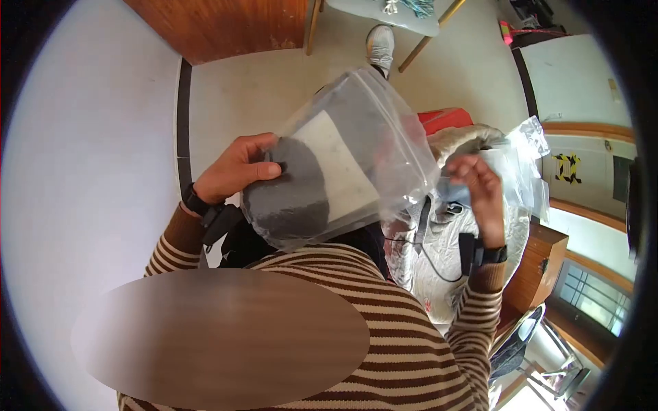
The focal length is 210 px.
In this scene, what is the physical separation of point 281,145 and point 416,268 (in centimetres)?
54.9

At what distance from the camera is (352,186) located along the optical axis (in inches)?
10.26

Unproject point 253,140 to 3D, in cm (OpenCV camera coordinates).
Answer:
(-9.3, -9.7, 26.9)

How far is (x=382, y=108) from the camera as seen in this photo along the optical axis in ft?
0.663

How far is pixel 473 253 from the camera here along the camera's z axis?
0.266 meters

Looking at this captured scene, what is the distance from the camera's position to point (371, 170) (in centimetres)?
23.7

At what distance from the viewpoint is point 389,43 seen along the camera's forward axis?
1.628 feet

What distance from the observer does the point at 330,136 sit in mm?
249

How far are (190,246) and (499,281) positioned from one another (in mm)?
488

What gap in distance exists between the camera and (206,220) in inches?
10.44

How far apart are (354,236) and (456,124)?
19.54 inches

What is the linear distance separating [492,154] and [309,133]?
48.8 cm

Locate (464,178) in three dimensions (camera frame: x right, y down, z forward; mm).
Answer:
(216, -48, 262)

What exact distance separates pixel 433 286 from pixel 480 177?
1.701ft

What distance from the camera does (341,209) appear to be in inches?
11.13

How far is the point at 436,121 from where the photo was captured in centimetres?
53.0

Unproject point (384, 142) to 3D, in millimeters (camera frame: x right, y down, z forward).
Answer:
(70, -74, 216)

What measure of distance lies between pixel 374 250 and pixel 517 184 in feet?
1.352
